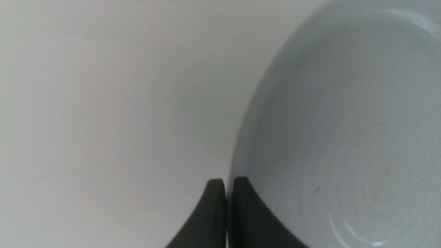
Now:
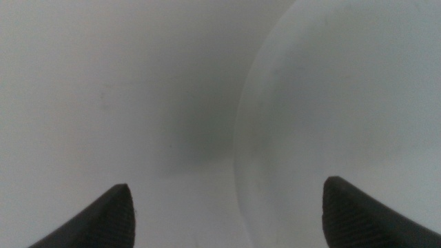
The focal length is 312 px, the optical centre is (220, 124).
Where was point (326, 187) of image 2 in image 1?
on the gripper
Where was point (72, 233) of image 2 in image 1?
on the gripper
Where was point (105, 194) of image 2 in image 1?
on the gripper
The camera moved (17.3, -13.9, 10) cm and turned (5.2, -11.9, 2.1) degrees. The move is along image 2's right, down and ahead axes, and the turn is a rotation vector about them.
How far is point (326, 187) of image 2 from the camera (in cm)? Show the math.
Match in image 1: it moves with the camera, so can't triangulate
Depth by eye ≈ 11.4 cm
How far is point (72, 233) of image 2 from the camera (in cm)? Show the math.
Match in image 1: it moves with the camera, so can't triangulate
Depth by eye ≈ 8.2 cm
